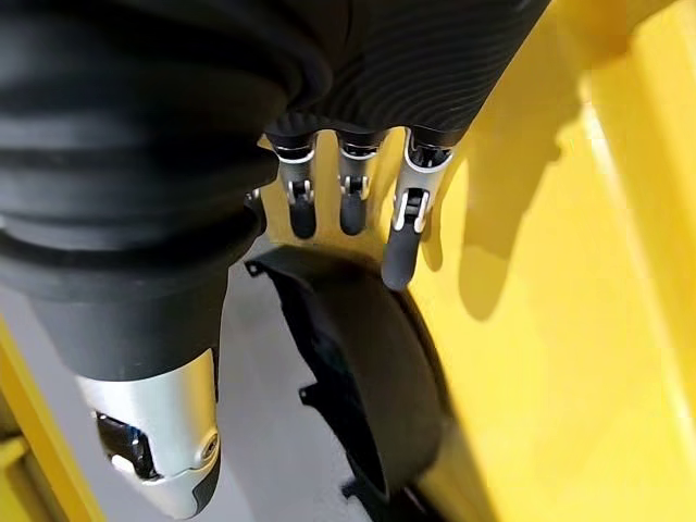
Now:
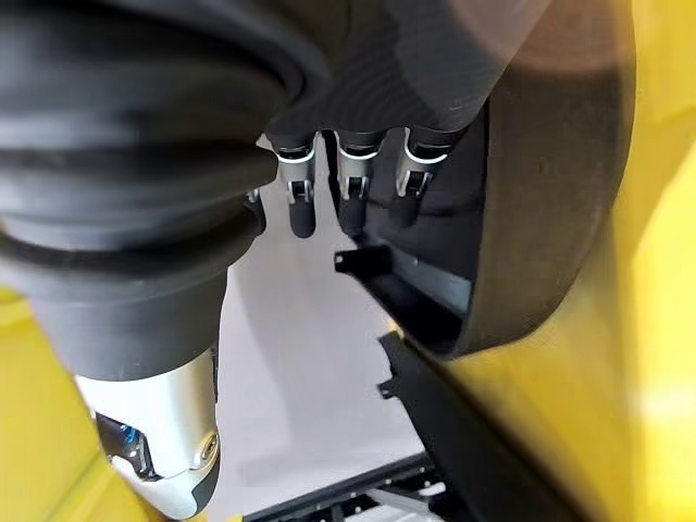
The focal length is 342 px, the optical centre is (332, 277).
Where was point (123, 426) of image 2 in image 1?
on the gripper
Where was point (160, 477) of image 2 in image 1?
on the gripper
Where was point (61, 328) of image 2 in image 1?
on the gripper
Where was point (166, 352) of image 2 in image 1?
on the gripper
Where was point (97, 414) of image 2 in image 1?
on the gripper
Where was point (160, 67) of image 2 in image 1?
on the gripper
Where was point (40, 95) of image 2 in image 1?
on the gripper
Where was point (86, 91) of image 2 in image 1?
on the gripper
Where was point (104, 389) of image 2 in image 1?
on the gripper
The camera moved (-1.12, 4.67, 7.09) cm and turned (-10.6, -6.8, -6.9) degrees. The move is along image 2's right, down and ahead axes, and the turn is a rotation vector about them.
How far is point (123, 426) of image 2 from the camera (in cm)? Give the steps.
In image 1: it moves with the camera, so can't triangulate
Depth by eye ≈ 7.7 cm
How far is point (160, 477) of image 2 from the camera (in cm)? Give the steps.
In image 1: it moves with the camera, so can't triangulate
Depth by eye ≈ 8.8 cm
